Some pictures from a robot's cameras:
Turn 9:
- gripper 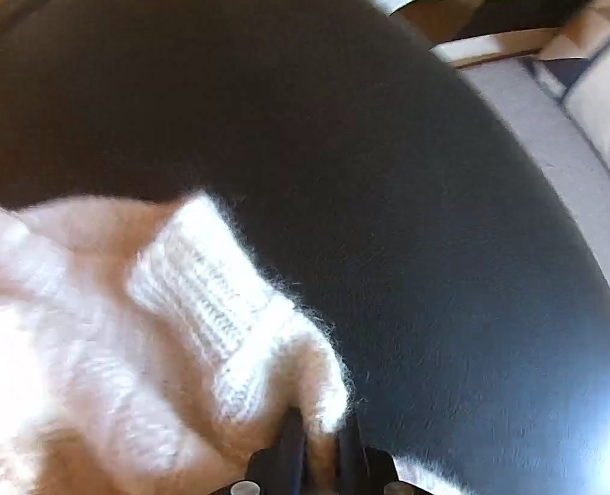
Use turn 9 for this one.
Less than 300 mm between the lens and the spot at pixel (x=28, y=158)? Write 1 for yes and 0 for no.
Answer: 1
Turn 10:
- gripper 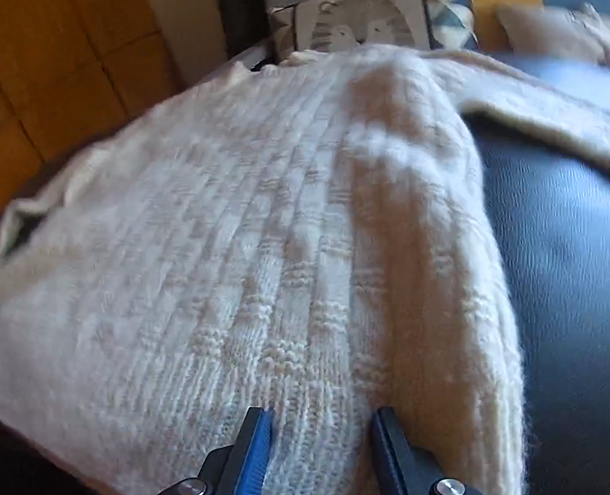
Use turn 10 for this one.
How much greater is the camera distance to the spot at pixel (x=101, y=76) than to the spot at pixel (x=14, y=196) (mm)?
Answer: About 291 mm further away.
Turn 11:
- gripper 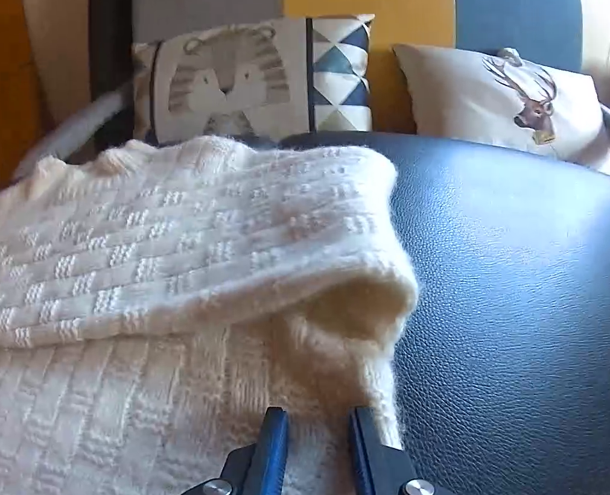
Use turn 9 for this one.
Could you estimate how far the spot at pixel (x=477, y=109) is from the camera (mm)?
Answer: Somewhere near 196 mm.
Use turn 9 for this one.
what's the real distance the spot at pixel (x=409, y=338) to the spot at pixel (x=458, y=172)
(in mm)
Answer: ~89 mm
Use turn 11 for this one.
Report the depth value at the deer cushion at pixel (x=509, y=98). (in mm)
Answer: Roughly 614 mm from the viewpoint.
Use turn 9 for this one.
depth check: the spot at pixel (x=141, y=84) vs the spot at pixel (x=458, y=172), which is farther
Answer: I'd go with the spot at pixel (x=141, y=84).
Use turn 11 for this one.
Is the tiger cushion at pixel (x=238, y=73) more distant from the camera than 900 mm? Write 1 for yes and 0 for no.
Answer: 0
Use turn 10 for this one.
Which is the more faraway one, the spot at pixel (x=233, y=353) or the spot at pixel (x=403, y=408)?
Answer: It would be the spot at pixel (x=233, y=353).
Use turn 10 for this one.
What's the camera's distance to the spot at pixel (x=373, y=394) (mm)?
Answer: I'd estimate 110 mm.
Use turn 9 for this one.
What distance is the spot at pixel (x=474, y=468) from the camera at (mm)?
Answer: Roughly 127 mm from the viewpoint.
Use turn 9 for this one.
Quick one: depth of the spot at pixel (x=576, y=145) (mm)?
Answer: About 364 mm.
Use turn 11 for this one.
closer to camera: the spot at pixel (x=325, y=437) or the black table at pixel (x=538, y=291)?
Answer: The spot at pixel (x=325, y=437) is nearer.
